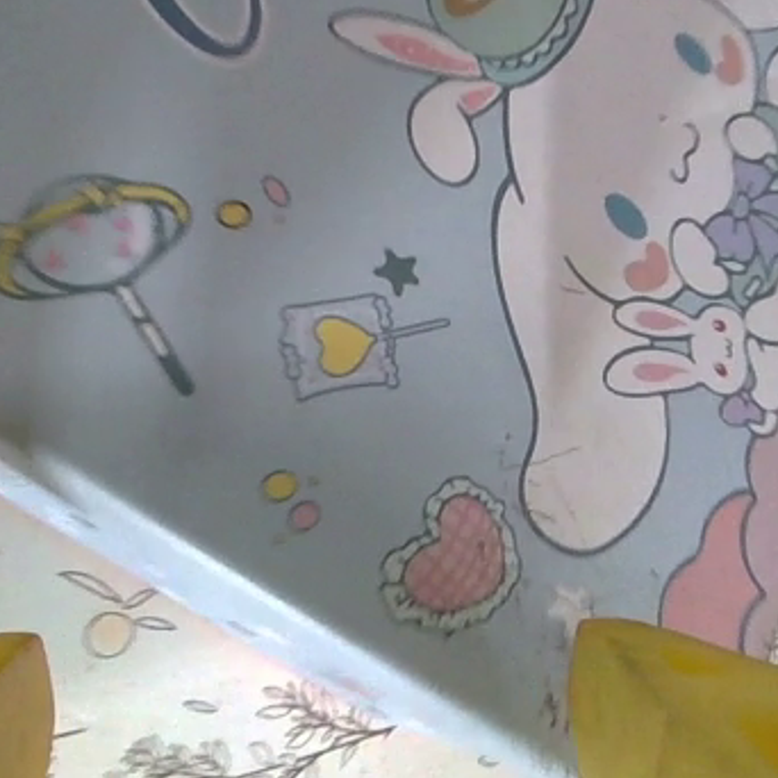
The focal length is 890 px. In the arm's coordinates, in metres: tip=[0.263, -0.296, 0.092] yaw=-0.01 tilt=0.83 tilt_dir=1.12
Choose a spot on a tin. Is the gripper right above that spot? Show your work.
Tin: pixel (424, 187)
Where the gripper would land: (300, 669)
Offset right in the picture ≈ 0.014 m
Offset up in the picture ≈ 0.057 m
Picture right, in the arm's axes = (cos(yaw), sin(yaw)) = (cos(-0.01), sin(-0.01)) = (1.000, -0.010)
Picture up, in the arm's axes = (-sin(yaw), cos(yaw)) = (0.010, 1.000)
Move = offset right × picture right + offset up × picture up = 0.014 × (1.000, -0.010) + 0.057 × (0.010, 1.000) = (0.015, 0.057) m
New position = tip + move = (0.263, -0.296) + (0.015, 0.057) = (0.278, -0.239) m
Length of the move = √(0.015² + 0.057²) = 0.059 m
Lined up (within 0.02 m)? 0.059 ≥ 0.02, so no
